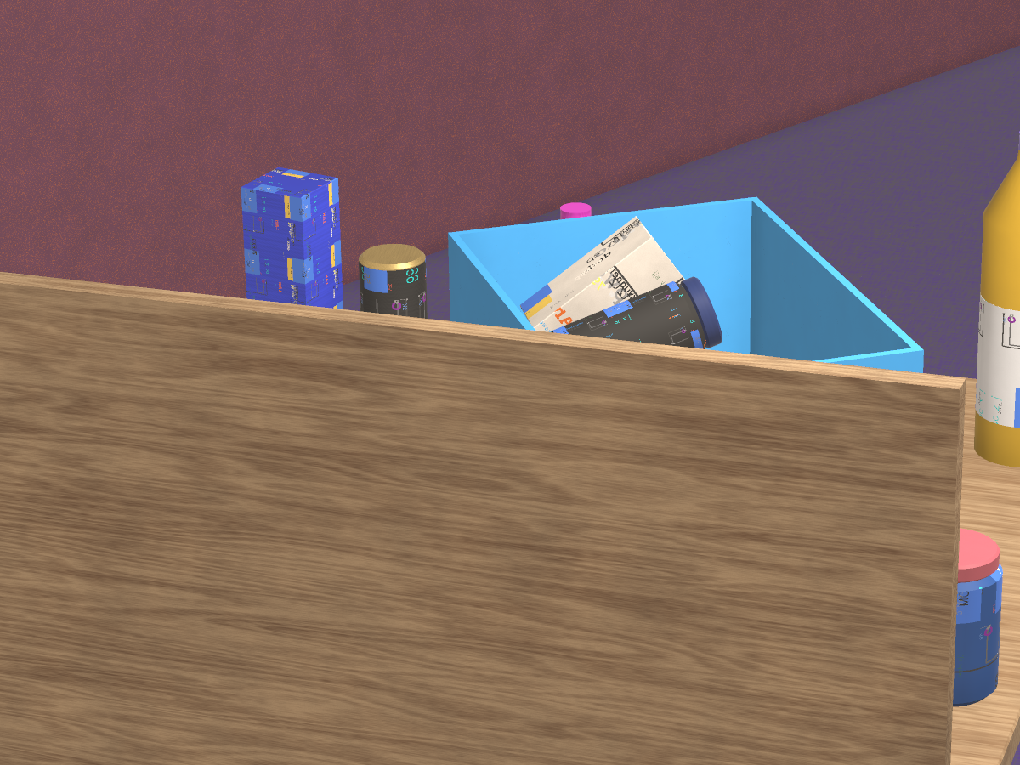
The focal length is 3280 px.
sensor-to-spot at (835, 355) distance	9.5 feet
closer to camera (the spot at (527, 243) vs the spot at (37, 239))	the spot at (527, 243)
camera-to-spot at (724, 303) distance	10.2 feet
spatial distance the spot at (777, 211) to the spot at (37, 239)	5.2 feet
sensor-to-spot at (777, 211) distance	20.9 feet
